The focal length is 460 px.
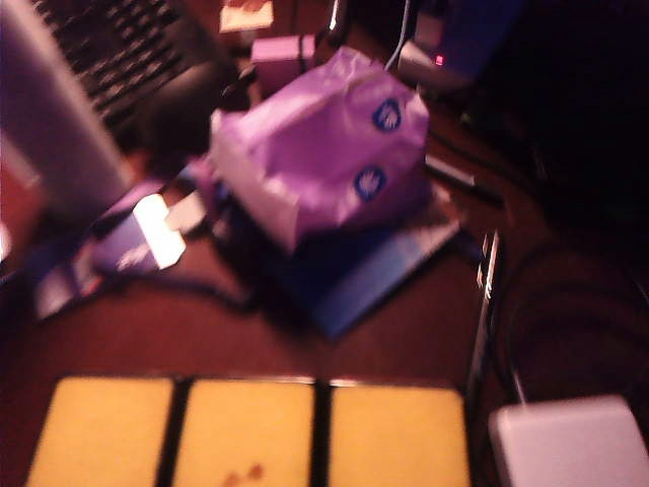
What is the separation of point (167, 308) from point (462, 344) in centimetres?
21.1

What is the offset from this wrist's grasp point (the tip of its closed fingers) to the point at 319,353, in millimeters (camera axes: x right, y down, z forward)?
(2, 39, 221)

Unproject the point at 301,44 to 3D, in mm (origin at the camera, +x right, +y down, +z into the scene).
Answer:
(-26, -178, 417)

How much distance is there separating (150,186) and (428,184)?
0.740ft

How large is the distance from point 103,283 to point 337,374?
0.183 metres

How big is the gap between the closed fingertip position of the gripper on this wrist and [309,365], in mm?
222

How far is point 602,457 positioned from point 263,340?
21.5 cm

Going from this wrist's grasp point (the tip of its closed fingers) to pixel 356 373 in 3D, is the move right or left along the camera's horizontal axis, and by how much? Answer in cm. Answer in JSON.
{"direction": "right", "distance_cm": 2.6}

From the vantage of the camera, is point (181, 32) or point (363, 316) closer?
point (363, 316)

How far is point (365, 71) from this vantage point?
32.9 cm

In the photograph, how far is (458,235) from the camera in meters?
0.359

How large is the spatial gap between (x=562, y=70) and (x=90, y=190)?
1.356 ft

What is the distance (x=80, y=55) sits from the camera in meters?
0.431

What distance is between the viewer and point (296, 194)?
285 mm

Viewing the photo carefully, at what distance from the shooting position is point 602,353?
1.036 ft

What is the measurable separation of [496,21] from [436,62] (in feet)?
0.282

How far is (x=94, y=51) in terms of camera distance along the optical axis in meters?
0.432

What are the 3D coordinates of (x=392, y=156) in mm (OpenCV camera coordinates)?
(44, -60, 322)

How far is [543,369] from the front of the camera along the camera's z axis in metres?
0.310

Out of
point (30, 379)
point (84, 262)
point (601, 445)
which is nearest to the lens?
point (601, 445)

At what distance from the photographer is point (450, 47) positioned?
0.430 meters

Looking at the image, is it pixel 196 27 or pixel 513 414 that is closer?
pixel 513 414

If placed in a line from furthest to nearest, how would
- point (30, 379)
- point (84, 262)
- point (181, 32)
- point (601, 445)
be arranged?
point (181, 32) → point (84, 262) → point (30, 379) → point (601, 445)

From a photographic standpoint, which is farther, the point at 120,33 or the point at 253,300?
the point at 120,33

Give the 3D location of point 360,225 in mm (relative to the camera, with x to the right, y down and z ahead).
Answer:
(22, -12, 339)

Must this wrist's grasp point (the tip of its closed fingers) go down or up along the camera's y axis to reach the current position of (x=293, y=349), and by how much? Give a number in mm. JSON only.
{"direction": "down", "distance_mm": 37}

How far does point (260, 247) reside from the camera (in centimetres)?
34.5
